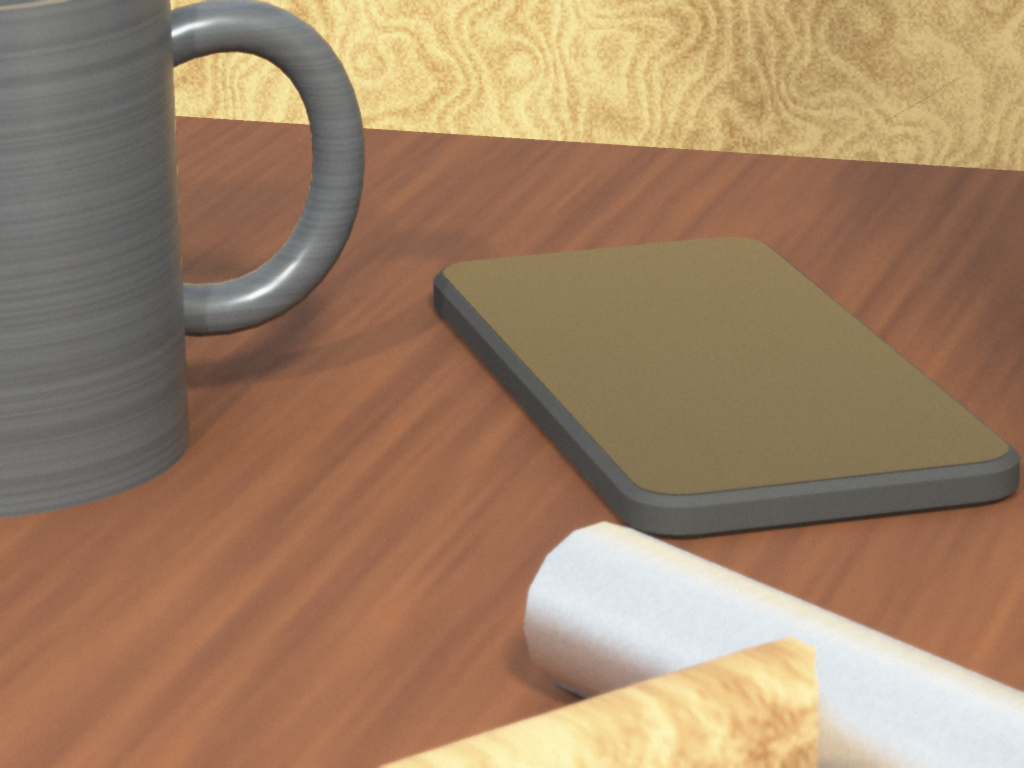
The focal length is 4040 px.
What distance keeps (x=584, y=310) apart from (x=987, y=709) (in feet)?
0.822

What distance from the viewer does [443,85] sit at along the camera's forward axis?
1.221 m

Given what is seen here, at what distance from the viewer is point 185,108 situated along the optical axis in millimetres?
1249

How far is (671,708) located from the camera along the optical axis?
563 mm

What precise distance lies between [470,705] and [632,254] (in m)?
0.219

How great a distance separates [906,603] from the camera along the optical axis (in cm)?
66.6

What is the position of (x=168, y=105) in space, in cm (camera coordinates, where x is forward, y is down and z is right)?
(72.2, -5.0, -6.1)

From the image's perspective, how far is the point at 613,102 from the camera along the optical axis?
1.206 meters

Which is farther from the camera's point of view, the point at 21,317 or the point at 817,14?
the point at 817,14

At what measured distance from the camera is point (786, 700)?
1.876ft

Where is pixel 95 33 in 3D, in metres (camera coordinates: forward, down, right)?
(0.696, -0.060, -0.072)

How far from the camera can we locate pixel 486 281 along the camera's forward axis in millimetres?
814

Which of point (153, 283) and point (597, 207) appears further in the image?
point (597, 207)

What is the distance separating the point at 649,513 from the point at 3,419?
11.4cm

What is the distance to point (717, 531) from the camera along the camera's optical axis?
69.5 cm

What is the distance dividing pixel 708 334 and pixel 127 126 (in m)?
0.132

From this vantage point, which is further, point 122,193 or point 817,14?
point 817,14
